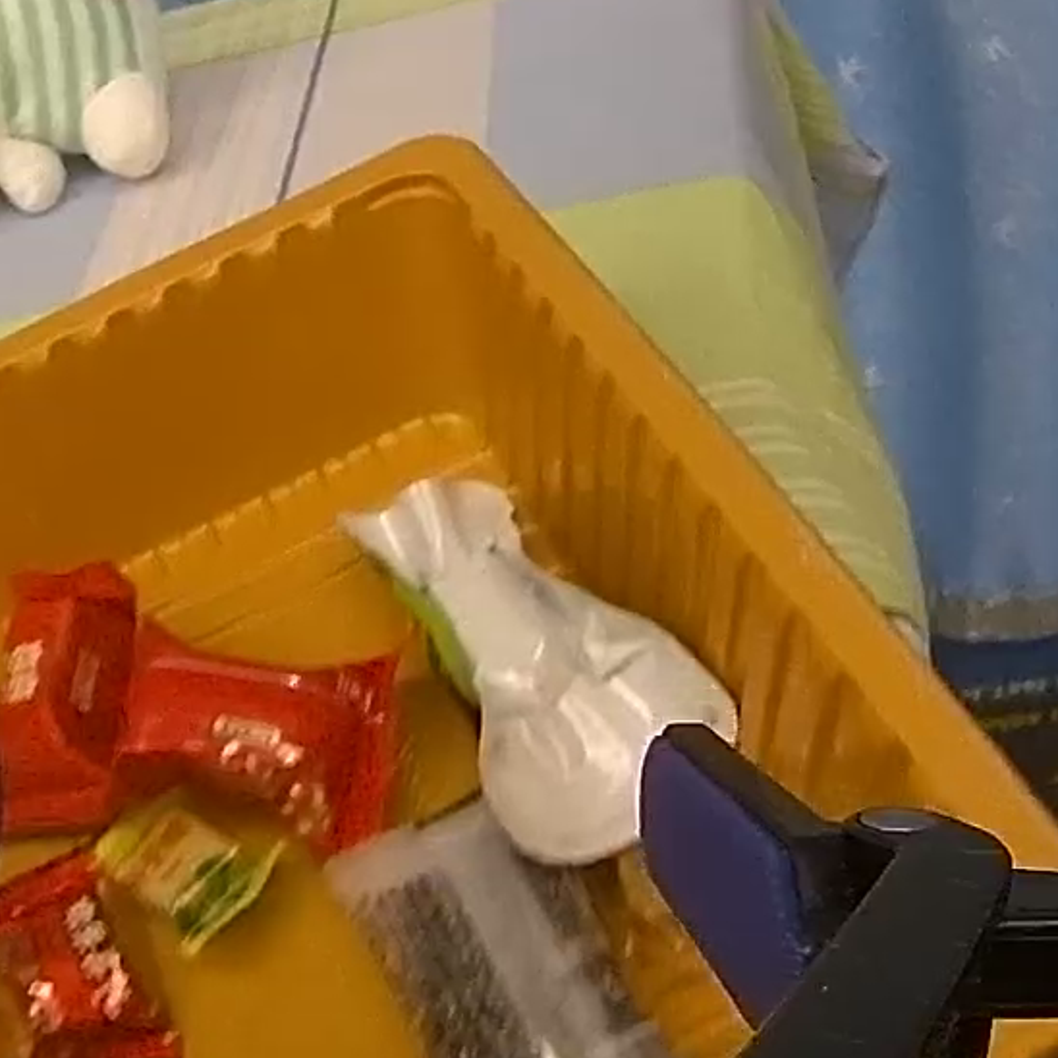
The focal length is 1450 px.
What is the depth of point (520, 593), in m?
0.296
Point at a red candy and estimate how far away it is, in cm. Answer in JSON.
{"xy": [93, 1014], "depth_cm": 27.3}
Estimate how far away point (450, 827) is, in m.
0.272
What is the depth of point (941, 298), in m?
0.849
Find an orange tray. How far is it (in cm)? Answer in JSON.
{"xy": [394, 327], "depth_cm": 37.9}
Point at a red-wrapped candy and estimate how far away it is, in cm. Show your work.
Pixel: (72, 622)
Opposite edges: (43, 832), (78, 567)
Span in the image = √((78 − 43)² + (832 − 567)²) = 267 px
Physical span ≈ 6.3 cm
Distance from the camera = focal length × physical span ÷ span in the image = 1450 × 6.3 ÷ 267 = 34.2 cm
